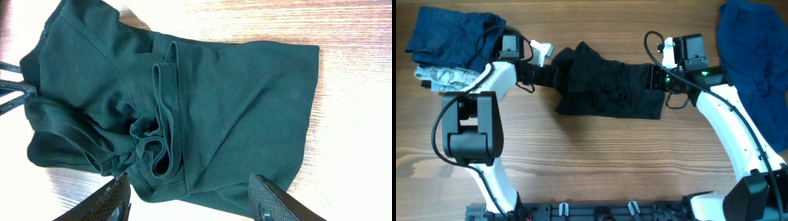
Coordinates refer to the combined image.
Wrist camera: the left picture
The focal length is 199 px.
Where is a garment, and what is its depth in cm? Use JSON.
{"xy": [214, 92], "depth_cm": 20.8}
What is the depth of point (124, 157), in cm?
24.9
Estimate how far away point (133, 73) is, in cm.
23.9
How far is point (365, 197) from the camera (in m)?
0.196
